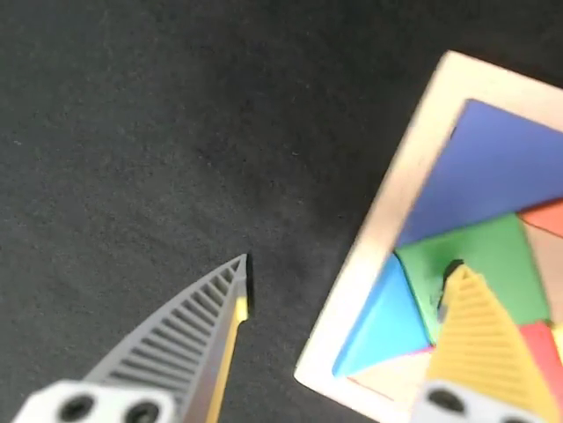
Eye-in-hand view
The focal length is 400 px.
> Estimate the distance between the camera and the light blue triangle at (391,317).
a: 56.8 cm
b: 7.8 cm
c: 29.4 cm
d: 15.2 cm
d
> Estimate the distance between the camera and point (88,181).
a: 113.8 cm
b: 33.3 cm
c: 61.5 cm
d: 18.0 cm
d
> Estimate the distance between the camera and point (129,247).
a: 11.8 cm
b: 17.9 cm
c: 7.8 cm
b
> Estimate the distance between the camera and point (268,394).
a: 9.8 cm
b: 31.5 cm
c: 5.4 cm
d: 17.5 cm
d
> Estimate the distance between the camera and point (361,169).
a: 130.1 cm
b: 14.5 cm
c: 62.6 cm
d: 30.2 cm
b
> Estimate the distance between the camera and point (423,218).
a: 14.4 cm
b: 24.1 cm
a
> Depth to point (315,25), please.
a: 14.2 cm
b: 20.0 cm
a
